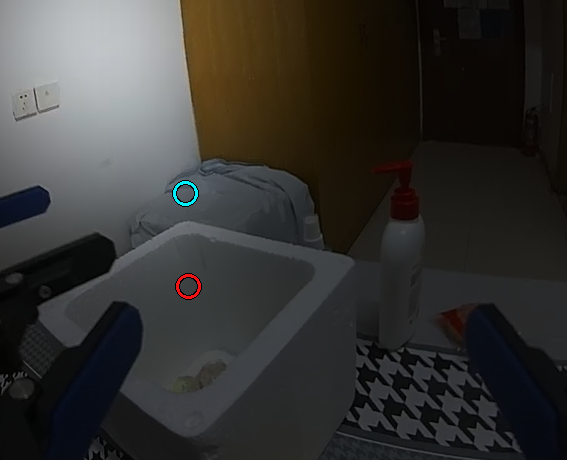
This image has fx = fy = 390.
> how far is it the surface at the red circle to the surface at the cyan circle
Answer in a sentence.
The segment joining the surface at the red circle and the surface at the cyan circle has a length of 1.23 m.
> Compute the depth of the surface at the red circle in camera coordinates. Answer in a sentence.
The estimated depth of the surface at the red circle from the camera is 0.36 m.
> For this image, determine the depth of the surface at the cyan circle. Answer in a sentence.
Relative to the camera, the surface at the cyan circle sits at a depth of 1.54 m.
